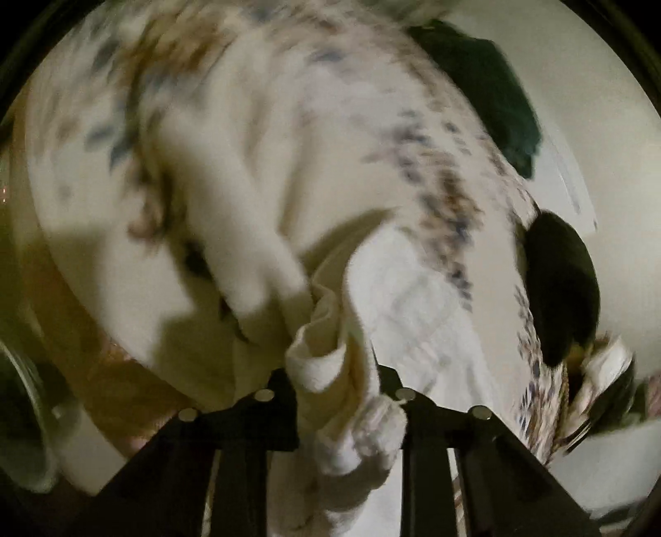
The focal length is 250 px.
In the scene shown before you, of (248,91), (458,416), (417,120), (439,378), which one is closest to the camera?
(458,416)

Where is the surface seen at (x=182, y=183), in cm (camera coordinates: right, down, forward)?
(-7.3, -4.6, 10.1)

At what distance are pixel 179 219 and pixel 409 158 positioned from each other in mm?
204

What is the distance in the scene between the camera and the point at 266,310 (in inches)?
4.27

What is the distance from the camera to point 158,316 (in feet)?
0.312

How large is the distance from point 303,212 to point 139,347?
0.360 ft

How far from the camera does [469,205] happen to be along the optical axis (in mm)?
271

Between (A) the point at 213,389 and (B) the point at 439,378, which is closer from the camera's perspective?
(A) the point at 213,389

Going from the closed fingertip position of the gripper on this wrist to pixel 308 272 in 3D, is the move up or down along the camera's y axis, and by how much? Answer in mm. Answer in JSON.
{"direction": "up", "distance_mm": 37}

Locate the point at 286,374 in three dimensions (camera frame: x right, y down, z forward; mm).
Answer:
(-17, 37, 89)

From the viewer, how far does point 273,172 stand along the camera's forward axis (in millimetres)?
129

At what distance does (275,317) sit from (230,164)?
7.5cm

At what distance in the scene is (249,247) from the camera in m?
0.103

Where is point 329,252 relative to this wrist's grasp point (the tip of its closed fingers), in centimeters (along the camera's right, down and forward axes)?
(0.0, -4.8, 0.6)

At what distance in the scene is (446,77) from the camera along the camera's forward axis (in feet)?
2.166

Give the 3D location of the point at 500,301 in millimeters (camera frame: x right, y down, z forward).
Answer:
(202, 31, 249)

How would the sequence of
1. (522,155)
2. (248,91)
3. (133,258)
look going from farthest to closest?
(522,155), (248,91), (133,258)

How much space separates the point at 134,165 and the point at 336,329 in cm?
14.1

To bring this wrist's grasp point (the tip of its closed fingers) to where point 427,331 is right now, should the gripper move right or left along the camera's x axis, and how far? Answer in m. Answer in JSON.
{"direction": "right", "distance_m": 0.067}

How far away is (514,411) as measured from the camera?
0.228 metres

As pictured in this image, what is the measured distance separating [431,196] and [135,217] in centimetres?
23.4

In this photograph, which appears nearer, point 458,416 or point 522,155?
point 458,416

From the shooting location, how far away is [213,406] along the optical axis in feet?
0.309

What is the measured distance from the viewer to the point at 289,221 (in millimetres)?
129

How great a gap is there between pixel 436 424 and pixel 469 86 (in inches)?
44.31

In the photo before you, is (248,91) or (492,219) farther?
(492,219)

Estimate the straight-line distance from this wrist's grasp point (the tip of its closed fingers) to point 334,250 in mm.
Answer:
49
